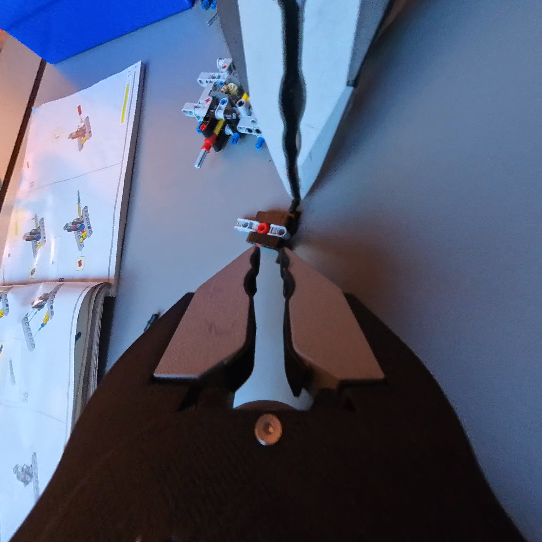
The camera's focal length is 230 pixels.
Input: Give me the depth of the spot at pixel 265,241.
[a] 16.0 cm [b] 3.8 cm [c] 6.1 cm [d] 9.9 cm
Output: a
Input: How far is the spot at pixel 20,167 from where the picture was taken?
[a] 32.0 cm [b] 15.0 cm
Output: a
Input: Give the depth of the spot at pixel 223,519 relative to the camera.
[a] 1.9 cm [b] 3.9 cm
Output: b
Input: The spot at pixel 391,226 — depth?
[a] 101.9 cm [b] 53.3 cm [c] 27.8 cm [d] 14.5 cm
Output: d
